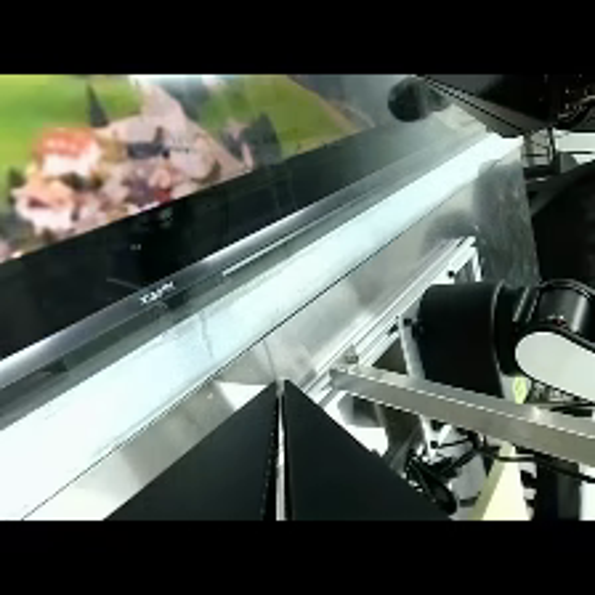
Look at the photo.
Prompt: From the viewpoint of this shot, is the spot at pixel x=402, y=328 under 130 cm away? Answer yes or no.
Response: yes

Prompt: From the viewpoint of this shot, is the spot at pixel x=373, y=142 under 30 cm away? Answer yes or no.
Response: no

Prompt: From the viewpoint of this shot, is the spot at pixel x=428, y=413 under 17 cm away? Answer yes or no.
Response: no

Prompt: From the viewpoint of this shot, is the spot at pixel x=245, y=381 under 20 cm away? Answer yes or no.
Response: no

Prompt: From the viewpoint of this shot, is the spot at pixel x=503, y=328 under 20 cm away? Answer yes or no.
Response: no

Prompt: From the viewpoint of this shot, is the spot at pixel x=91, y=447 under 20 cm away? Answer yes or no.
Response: no

